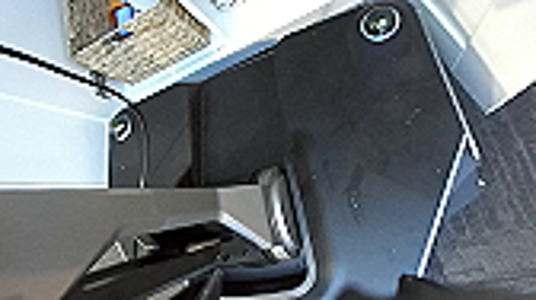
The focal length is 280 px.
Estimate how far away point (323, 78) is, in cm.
45.0
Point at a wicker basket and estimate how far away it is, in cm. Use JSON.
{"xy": [170, 36], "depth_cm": 71.0}
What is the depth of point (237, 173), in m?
0.503
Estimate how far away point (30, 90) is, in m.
0.632
